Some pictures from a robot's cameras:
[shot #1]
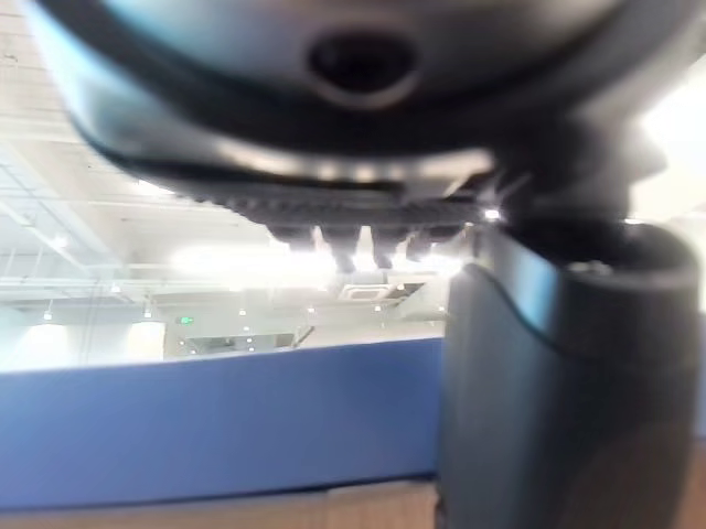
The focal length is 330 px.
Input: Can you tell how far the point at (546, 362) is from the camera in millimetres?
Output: 48 millimeters
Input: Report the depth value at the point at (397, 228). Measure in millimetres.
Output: 76 millimeters
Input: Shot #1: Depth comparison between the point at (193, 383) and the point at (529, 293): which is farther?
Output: the point at (193, 383)
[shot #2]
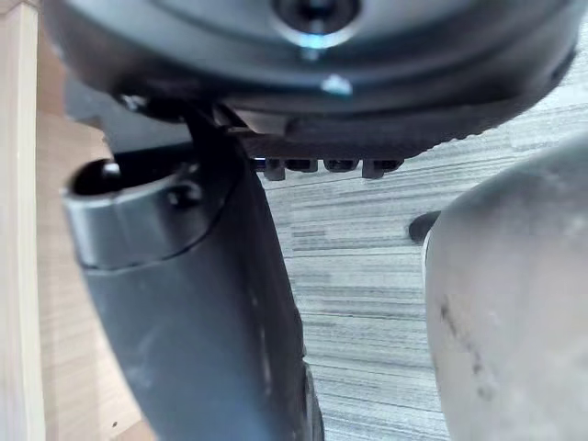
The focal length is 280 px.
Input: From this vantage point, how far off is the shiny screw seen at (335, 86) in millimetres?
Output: 47 millimeters
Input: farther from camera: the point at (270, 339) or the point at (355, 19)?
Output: the point at (270, 339)
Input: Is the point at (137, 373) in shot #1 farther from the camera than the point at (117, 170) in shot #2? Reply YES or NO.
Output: YES
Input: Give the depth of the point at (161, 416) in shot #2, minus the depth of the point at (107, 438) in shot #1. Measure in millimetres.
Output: -39 millimeters
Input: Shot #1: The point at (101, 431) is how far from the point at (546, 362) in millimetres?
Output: 124 millimeters
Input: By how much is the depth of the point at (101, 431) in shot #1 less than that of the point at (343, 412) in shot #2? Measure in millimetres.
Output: 534 millimeters
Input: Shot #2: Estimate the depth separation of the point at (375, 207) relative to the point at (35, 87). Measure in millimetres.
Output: 263 millimeters
